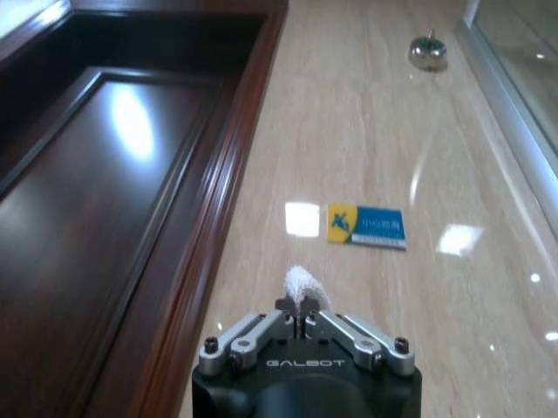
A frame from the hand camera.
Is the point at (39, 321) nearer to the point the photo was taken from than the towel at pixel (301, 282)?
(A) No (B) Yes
A
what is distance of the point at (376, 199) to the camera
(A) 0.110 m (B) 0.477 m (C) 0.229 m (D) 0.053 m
B
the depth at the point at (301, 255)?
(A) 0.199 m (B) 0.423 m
B
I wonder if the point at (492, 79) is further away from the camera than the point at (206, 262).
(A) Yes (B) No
A
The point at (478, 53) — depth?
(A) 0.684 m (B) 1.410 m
A
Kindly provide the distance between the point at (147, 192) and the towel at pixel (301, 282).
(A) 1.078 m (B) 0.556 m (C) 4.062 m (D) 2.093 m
B
